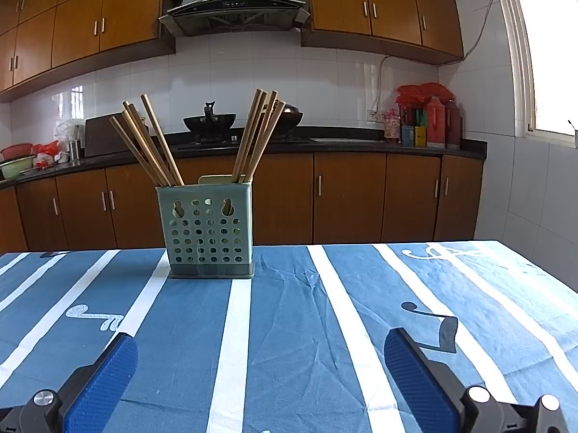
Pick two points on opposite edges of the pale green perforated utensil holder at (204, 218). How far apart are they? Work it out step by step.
True size ≈ 12.8 cm
Edges: (163, 229), (251, 226)
Size in pixels = sqrt((251 - 163)^2 + (229 - 226)^2) = 88 px
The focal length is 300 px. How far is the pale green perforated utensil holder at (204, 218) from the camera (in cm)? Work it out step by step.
Distance = focal length * true size / size in pixels = 300 * 12.8 / 88 = 43.6 cm
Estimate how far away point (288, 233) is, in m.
1.621
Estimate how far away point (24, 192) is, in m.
1.454
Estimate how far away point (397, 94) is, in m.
1.836
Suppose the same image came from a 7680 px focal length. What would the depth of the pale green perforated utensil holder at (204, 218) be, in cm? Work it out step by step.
Distance = focal length * true size / size in pixels = 7680 * 12.8 / 88 = 1117.1 cm
